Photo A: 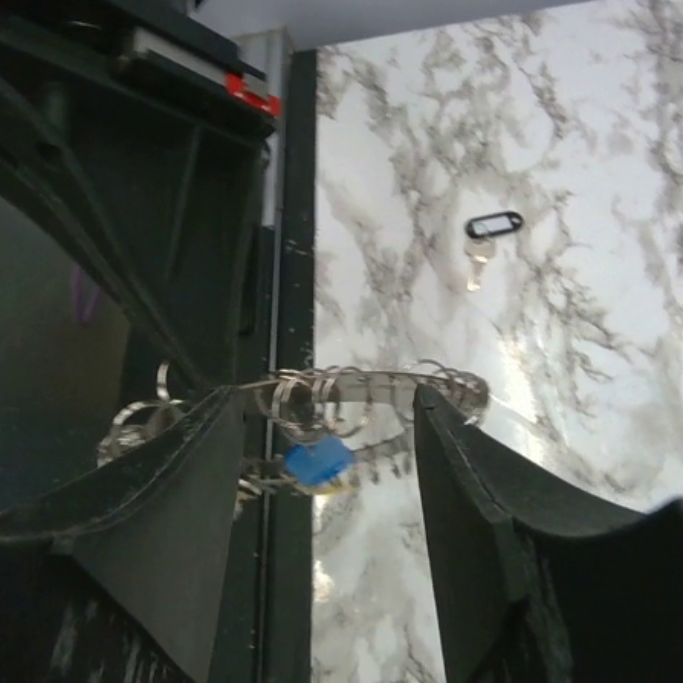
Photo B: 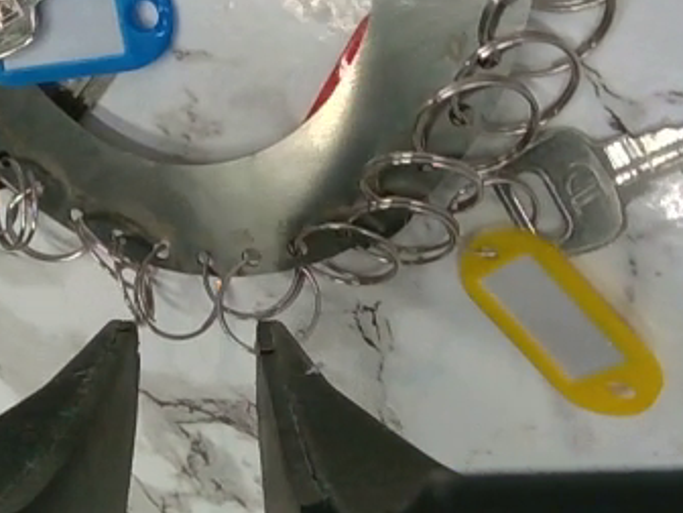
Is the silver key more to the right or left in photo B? right
